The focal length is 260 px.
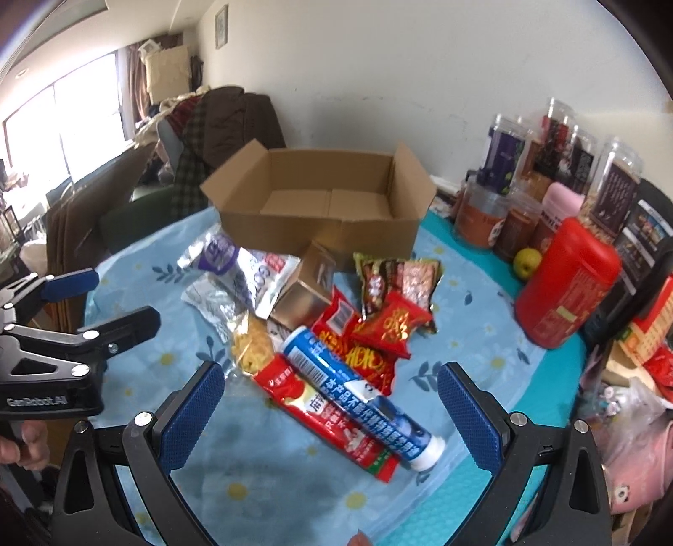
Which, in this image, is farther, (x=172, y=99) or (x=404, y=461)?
(x=172, y=99)

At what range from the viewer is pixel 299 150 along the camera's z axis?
0.427 m

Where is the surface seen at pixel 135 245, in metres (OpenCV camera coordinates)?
(-0.319, -0.066, 0.328)

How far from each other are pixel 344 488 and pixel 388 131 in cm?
78.9

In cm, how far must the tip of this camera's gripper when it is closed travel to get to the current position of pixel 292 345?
6.0

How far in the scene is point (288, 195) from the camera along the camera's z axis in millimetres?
464

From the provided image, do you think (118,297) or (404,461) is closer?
(404,461)

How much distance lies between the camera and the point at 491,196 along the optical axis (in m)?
0.313

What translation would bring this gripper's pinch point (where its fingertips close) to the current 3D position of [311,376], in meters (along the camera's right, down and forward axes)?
(-0.016, 0.029, 0.048)

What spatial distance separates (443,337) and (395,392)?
0.088 m

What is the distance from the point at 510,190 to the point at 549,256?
136 mm

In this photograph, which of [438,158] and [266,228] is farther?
[438,158]

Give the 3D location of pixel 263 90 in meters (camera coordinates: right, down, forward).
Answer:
(-0.369, -1.046, 1.058)

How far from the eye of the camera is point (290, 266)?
0.799ft

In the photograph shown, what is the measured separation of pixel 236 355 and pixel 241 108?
908mm

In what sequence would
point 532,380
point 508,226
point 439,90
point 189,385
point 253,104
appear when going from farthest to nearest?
1. point 253,104
2. point 439,90
3. point 508,226
4. point 532,380
5. point 189,385

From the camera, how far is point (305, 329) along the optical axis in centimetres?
18.8

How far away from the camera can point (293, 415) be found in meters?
0.180

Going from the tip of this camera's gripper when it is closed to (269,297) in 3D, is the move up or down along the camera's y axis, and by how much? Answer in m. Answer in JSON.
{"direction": "up", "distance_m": 0.027}

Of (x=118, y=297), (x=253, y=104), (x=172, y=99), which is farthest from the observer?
(x=172, y=99)

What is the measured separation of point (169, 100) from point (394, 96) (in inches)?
84.95

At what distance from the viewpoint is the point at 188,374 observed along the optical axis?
0.215m

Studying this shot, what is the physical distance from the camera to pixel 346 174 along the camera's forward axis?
0.458 metres

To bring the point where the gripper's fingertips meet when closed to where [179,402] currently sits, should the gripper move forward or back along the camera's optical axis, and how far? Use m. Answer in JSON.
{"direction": "back", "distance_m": 0.058}

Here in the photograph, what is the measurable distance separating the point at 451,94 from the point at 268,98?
694 millimetres

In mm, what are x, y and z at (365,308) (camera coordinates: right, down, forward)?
(34, 23, 266)

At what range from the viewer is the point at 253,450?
0.173 meters
